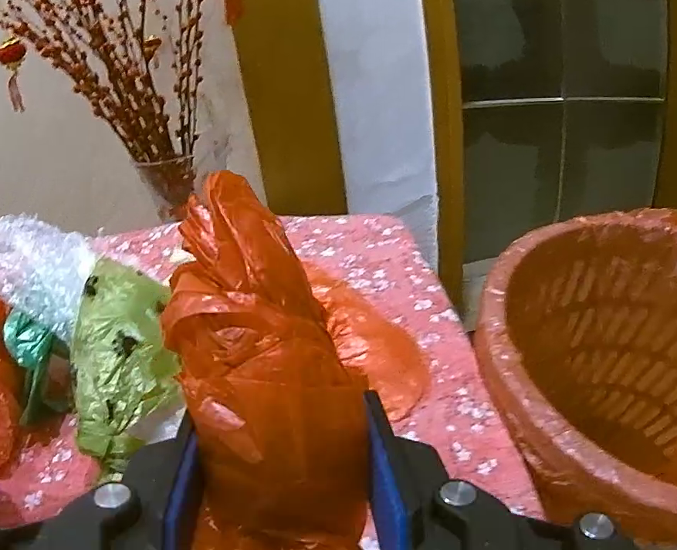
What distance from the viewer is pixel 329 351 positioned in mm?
108

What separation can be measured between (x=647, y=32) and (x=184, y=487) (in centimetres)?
167.2

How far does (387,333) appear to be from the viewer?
0.262 meters

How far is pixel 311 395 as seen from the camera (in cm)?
9.7

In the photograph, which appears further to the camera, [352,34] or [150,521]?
[352,34]

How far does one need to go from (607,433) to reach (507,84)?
1.048 m

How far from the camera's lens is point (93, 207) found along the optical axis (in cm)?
91.8

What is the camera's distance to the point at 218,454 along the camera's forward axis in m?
0.094

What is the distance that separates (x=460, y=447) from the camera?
0.696 feet

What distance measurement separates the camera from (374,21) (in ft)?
2.628

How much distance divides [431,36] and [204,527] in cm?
91.0

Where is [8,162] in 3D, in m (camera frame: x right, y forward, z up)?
(-0.706, 0.825, 0.254)

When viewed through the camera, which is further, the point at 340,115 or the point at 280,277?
the point at 340,115

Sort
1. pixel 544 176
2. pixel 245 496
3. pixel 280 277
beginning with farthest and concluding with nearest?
pixel 544 176
pixel 280 277
pixel 245 496

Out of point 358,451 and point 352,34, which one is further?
point 352,34

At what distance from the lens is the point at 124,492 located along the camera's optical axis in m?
0.070

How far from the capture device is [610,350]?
40.0 cm

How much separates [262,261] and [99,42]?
19.58 inches

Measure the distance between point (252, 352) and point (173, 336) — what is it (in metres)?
0.022

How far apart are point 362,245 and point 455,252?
2.461 feet

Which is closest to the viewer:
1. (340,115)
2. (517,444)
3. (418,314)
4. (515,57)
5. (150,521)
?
(150,521)

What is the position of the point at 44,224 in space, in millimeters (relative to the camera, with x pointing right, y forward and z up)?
(-221, 309, 40)

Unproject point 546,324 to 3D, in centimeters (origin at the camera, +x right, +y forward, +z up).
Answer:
(17.6, 37.0, -4.0)
